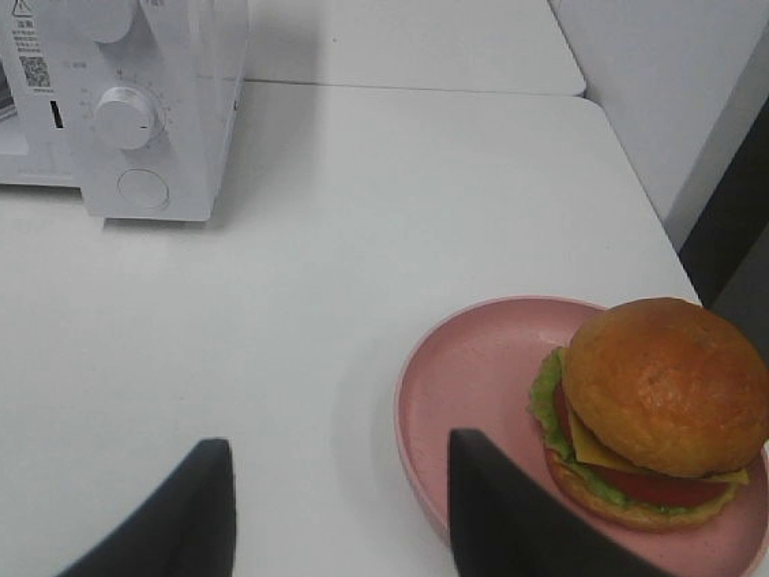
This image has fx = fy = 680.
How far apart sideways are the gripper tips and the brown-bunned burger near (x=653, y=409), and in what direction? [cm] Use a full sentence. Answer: The lateral move that lines the hand up with the brown-bunned burger near (x=653, y=409) is 15 cm right.
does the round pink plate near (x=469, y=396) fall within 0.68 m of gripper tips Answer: yes
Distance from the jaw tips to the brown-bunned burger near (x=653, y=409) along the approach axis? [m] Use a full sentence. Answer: The approach-axis offset between the TCP and the brown-bunned burger near (x=653, y=409) is 0.18 m.
